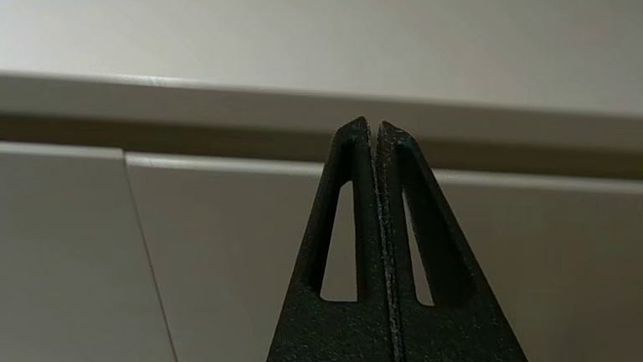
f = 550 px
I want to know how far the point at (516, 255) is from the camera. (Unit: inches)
13.2 inches.
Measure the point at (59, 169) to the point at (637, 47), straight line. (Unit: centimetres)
31.8 centimetres.
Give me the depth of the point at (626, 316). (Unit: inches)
15.5 inches.
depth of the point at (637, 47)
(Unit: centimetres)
30.0 centimetres.
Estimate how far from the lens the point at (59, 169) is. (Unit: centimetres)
27.2 centimetres.
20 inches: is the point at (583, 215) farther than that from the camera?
Nope.
